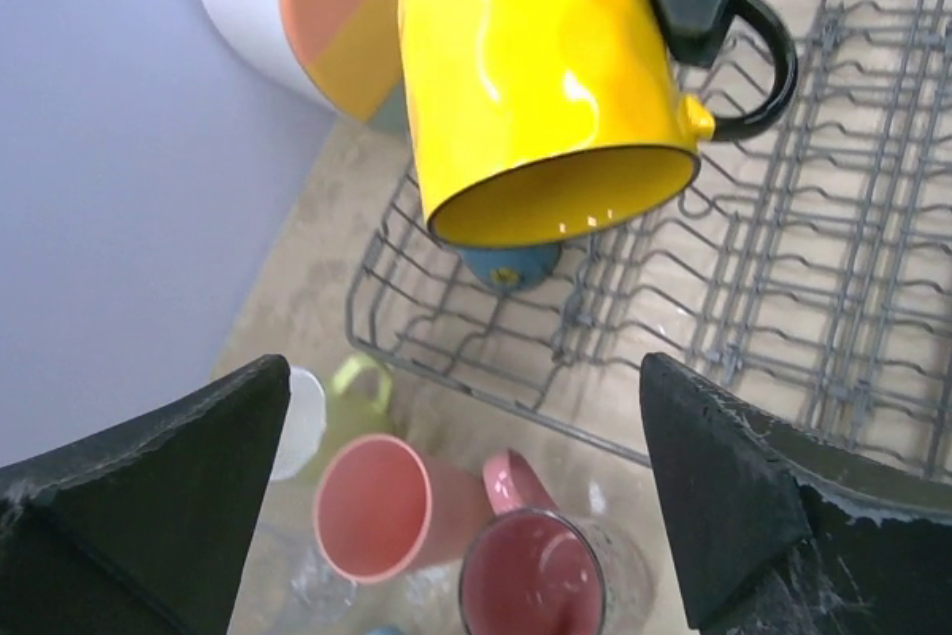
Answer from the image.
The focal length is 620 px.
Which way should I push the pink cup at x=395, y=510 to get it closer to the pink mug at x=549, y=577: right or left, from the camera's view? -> Right
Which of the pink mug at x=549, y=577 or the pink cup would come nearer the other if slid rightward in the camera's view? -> The pink cup
